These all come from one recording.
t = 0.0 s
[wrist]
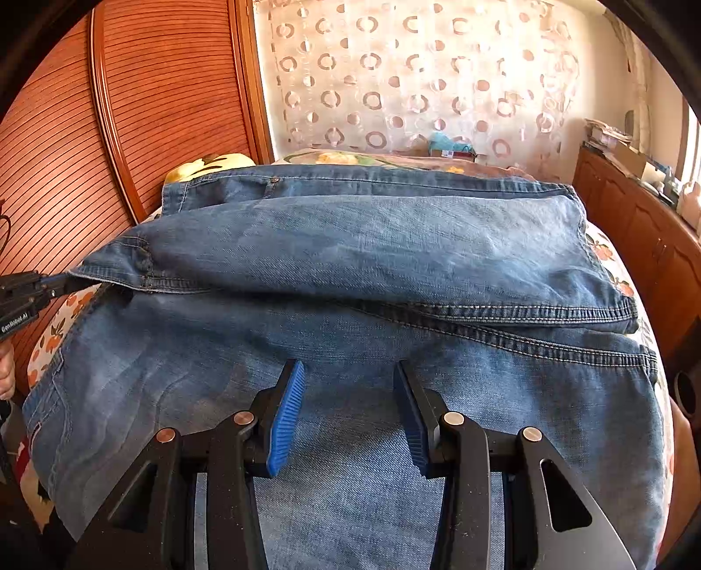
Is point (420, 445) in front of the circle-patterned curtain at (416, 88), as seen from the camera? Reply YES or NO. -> YES
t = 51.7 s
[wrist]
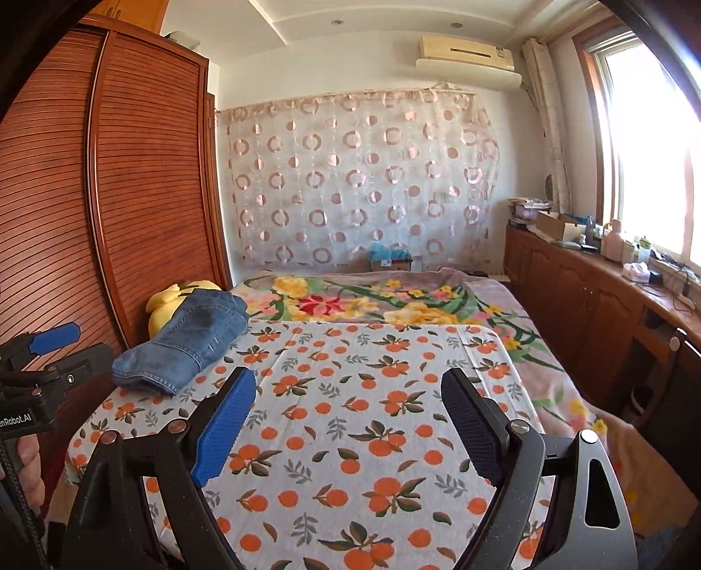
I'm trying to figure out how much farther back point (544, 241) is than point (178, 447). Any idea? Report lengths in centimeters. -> 133.1 centimetres
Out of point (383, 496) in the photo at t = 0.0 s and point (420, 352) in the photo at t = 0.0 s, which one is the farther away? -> Point (420, 352) in the photo at t = 0.0 s
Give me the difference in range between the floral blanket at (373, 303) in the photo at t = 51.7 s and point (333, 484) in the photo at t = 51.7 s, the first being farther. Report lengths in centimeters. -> 100.1 centimetres
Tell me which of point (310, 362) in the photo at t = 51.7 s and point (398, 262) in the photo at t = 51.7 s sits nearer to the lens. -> Point (310, 362) in the photo at t = 51.7 s
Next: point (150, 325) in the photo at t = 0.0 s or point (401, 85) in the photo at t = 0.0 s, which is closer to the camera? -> Point (150, 325) in the photo at t = 0.0 s
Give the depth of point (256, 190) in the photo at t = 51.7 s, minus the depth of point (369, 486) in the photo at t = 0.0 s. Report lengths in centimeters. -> 198.5 centimetres
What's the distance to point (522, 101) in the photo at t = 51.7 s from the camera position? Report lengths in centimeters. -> 148.9 centimetres
